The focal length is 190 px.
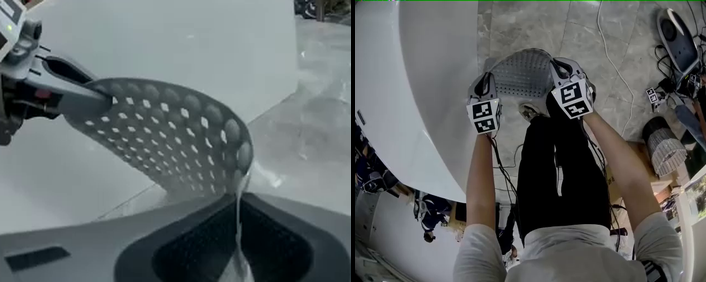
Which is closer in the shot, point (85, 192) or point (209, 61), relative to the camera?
point (209, 61)

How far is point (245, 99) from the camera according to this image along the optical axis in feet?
1.93

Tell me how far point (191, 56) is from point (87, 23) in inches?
9.74

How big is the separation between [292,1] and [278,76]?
0.870ft

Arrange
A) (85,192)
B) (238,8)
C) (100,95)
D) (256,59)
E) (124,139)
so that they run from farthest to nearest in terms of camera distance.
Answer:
(85,192), (256,59), (238,8), (124,139), (100,95)

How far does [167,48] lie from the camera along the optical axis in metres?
0.42

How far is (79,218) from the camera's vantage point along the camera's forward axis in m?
0.64

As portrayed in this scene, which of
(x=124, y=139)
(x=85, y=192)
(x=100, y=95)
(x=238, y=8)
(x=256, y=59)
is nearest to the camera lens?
(x=100, y=95)

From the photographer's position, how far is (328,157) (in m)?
0.43

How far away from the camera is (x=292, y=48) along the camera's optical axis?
20.56 inches

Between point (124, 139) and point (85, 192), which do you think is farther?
point (85, 192)

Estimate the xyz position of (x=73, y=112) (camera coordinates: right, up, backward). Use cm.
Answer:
(-11.8, 2.9, -22.2)

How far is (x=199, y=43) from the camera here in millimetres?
431

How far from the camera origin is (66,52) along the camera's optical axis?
0.36 m

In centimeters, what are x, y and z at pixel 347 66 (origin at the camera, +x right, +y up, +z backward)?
(77.1, 31.7, -58.9)

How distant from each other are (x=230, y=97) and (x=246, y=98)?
6.9 centimetres

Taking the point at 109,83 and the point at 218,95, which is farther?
the point at 218,95

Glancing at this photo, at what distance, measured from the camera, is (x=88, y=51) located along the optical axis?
0.38 m

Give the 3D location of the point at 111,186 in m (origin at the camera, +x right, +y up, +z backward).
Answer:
(-0.197, -0.137, -0.608)

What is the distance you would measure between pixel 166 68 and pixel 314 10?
156.4cm

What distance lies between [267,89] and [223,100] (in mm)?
185

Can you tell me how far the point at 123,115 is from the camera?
253mm

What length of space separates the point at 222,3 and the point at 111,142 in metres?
0.40
